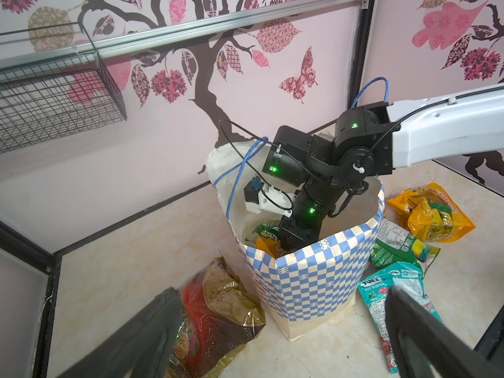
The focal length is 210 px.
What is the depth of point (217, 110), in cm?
68.1
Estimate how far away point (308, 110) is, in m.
0.90
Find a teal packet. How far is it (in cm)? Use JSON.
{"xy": [401, 274], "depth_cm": 44.2}
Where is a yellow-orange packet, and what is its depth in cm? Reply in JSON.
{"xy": [431, 215], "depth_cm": 48.7}
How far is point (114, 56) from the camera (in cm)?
47.4
